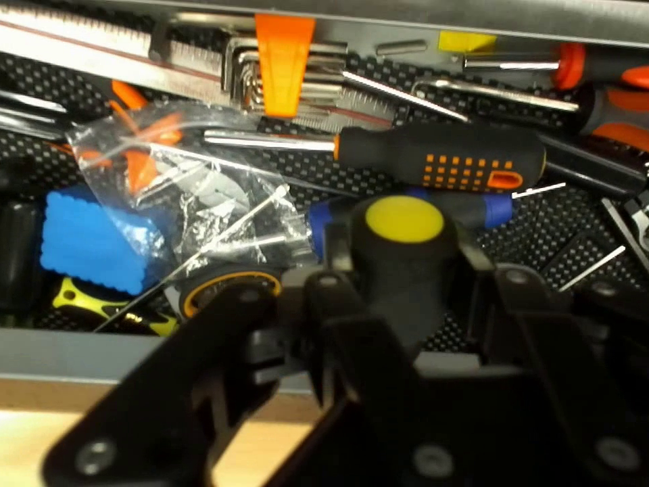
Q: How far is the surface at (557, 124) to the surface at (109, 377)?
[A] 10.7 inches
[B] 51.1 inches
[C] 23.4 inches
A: A
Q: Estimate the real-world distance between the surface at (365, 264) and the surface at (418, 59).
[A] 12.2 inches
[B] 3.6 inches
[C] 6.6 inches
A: C
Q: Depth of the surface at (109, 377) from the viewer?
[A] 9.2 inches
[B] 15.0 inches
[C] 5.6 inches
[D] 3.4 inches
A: A
